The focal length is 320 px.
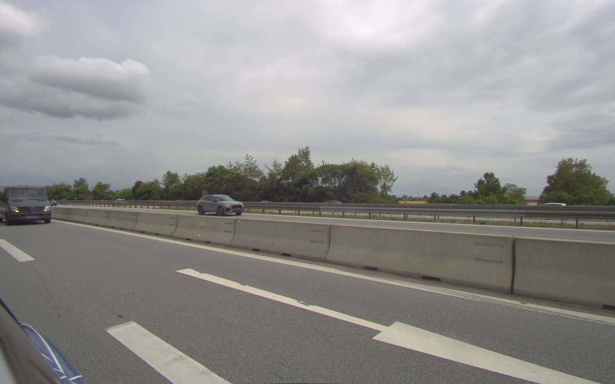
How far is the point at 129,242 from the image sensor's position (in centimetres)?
1079

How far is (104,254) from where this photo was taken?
836cm

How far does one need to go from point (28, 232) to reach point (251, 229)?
12.1 m

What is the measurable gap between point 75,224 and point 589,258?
21.7 m

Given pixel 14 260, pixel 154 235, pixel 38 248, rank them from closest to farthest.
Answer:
pixel 14 260 < pixel 38 248 < pixel 154 235

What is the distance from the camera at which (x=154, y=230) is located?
41.0 feet

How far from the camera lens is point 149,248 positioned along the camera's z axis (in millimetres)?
9434

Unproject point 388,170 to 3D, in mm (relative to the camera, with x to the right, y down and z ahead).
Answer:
(15446, -3646, 57606)

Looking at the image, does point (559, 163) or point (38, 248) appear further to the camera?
point (559, 163)

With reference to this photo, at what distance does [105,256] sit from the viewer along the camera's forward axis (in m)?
8.07

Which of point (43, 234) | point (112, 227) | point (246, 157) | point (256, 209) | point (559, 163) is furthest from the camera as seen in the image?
point (246, 157)

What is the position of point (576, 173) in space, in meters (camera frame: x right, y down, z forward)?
(47.86, -2.99, 55.87)

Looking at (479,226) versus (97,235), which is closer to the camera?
(97,235)

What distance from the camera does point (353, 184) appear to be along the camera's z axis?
5300cm

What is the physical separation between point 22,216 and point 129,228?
33.5ft

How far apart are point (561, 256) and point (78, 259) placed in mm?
9686

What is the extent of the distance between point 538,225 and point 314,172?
145 ft

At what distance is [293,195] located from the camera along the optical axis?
63333 millimetres

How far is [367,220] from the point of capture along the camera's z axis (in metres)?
18.9

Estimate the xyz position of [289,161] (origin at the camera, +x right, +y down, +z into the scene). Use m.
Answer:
(-2.64, -5.76, 63.80)

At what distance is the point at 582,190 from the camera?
5227 centimetres

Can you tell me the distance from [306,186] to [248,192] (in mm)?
19417

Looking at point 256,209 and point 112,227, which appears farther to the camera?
point 256,209
